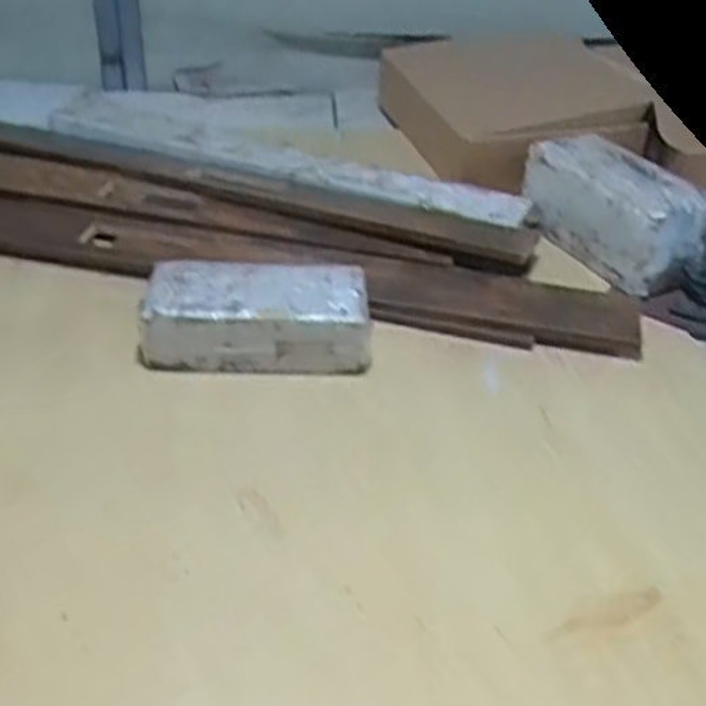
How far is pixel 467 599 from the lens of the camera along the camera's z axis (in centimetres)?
60.6

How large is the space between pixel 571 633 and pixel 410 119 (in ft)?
3.092

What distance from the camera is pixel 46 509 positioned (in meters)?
0.692

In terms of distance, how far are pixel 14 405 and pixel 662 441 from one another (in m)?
0.576

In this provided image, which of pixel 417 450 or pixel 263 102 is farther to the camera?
pixel 263 102

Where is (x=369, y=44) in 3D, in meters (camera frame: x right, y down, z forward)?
(0.026, -0.493, 1.390)

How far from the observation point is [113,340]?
82.0cm

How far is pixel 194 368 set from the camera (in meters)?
0.791

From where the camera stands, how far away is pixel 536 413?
782 mm

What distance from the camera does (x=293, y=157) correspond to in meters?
1.093

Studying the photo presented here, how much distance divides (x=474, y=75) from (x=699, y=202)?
0.522m

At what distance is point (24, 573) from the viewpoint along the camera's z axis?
23.43 inches

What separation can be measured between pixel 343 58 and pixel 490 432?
89.3 cm

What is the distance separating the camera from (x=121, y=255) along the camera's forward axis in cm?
96.0

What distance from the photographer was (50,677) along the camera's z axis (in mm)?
560

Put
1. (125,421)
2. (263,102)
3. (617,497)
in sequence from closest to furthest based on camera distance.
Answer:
(617,497)
(125,421)
(263,102)

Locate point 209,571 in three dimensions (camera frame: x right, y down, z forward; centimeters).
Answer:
(-10.1, 15.4, 61.3)

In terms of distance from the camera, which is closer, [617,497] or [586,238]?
[617,497]

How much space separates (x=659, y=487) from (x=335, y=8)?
3.317 ft

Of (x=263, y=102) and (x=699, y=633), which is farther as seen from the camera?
(x=263, y=102)

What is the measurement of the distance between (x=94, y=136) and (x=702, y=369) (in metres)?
0.826

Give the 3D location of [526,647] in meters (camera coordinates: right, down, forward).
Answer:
(0.114, 0.193, 0.578)

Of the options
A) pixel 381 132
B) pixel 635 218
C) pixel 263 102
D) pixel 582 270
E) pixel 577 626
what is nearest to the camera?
pixel 577 626
